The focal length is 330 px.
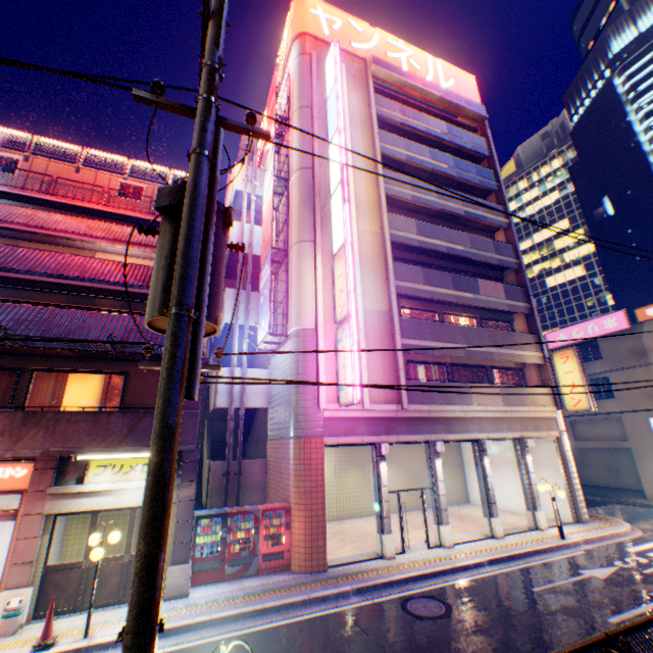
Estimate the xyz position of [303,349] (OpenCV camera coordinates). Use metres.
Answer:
(-0.99, 0.99, 14.08)

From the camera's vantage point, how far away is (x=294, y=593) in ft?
32.5

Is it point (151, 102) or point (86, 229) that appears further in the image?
point (86, 229)

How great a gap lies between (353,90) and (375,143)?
455 cm

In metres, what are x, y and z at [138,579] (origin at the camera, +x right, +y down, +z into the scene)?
(-1.27, 1.71, 2.21)

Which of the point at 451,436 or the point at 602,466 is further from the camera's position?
the point at 602,466

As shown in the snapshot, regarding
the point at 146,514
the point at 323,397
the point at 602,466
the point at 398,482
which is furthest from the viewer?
the point at 602,466

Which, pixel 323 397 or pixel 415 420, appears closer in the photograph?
pixel 323 397

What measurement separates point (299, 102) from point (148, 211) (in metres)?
10.8

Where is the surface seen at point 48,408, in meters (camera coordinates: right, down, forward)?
(-9.13, 2.70, 10.73)

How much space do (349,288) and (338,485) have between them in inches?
511

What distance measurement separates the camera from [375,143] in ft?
64.4

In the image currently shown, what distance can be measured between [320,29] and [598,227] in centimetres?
5315

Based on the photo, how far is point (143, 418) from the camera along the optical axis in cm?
1020

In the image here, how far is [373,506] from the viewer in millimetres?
20469

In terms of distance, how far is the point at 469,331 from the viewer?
1778 cm

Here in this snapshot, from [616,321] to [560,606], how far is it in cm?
2315

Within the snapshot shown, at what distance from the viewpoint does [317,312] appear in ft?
47.2

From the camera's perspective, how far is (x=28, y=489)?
9.50 meters

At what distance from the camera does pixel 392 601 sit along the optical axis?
967cm

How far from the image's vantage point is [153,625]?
7.11ft

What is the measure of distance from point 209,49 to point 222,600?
12.8 metres

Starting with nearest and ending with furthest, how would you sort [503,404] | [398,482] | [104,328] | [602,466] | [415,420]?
1. [104,328]
2. [415,420]
3. [503,404]
4. [398,482]
5. [602,466]
